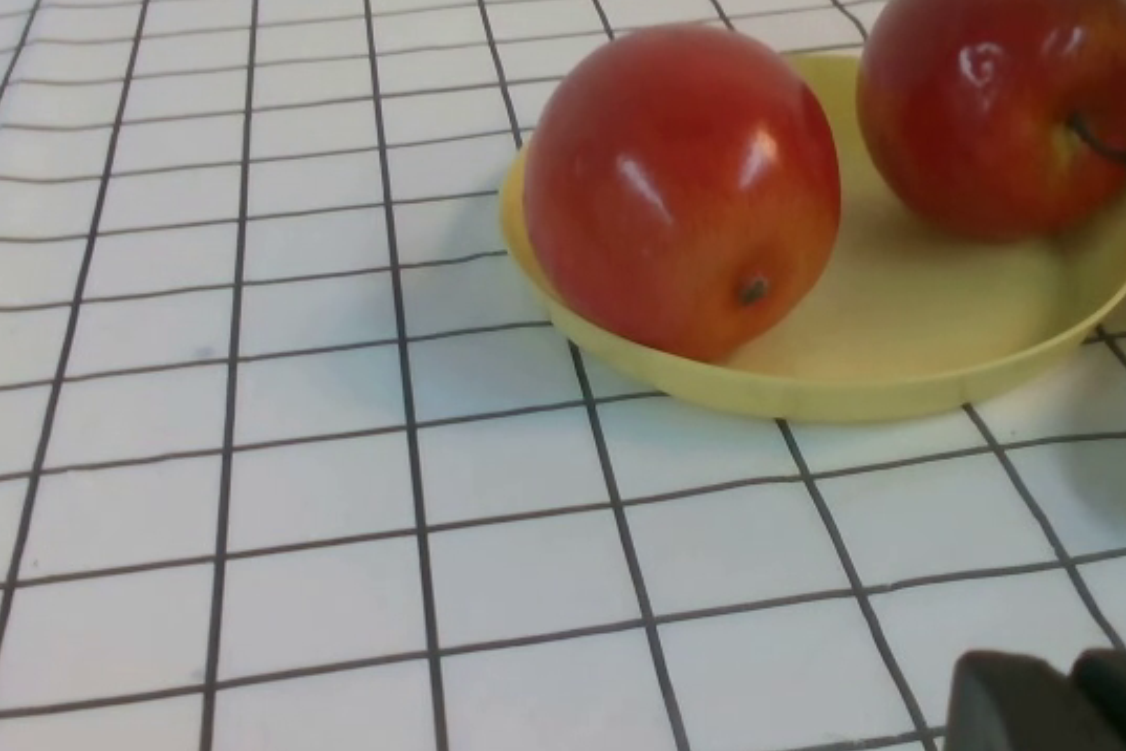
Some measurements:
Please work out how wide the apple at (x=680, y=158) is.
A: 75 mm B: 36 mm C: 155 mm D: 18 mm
A
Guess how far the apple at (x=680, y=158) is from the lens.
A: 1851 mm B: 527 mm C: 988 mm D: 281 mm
D
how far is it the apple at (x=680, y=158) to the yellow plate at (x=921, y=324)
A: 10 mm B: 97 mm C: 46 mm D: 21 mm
B
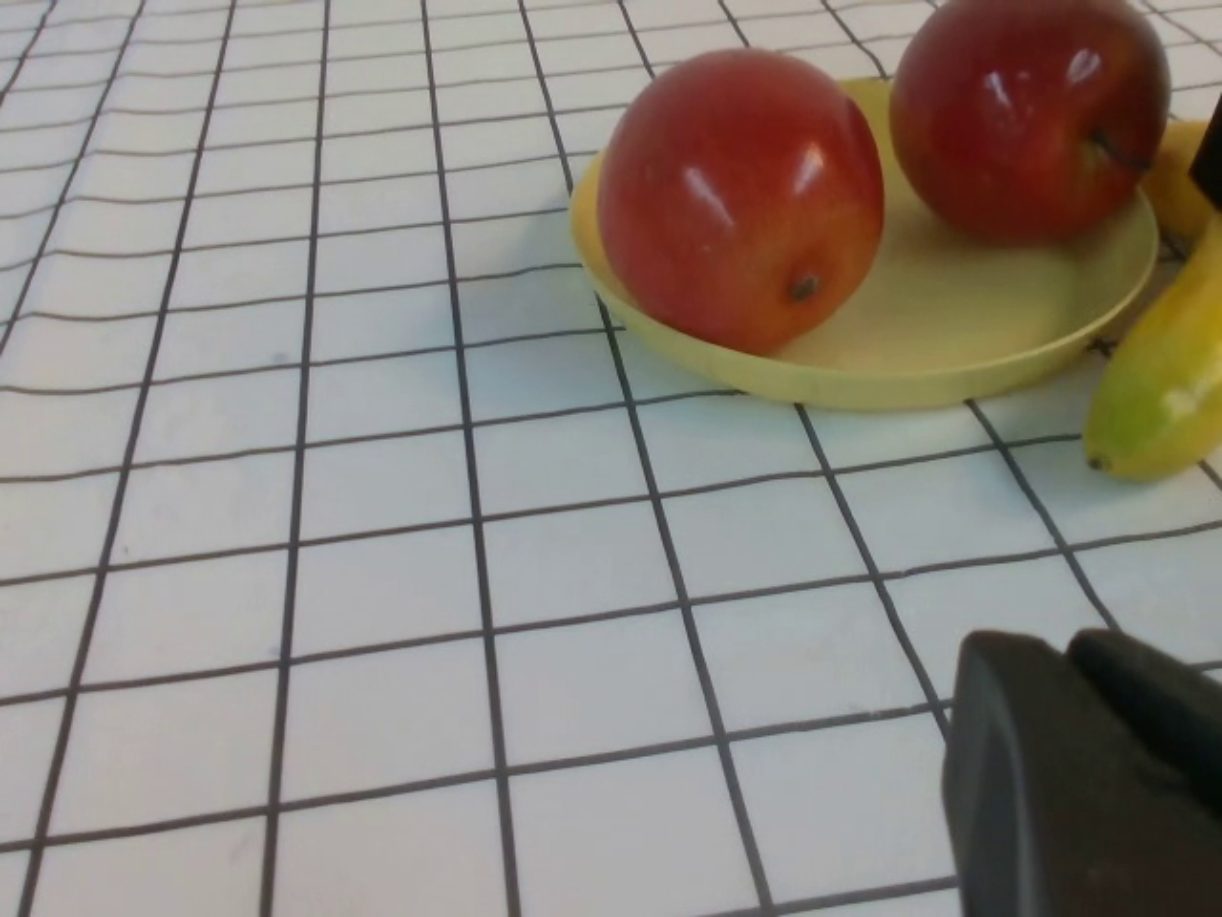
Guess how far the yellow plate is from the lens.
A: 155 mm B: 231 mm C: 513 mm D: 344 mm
D
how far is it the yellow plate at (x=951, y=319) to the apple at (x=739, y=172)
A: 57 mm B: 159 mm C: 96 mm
C
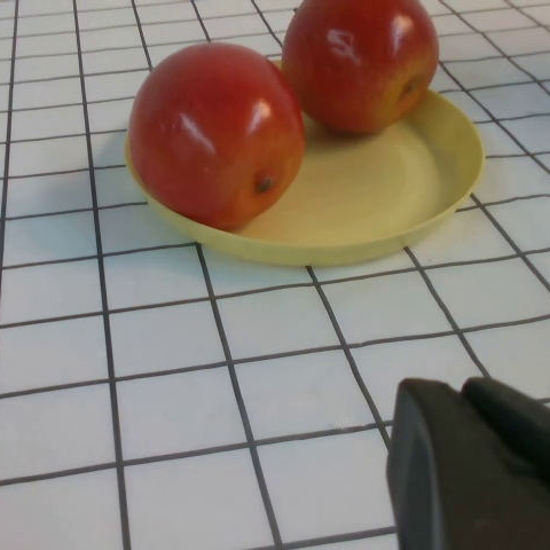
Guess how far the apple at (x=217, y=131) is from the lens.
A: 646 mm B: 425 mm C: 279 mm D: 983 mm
C
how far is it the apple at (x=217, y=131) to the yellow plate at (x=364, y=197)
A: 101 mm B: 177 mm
A
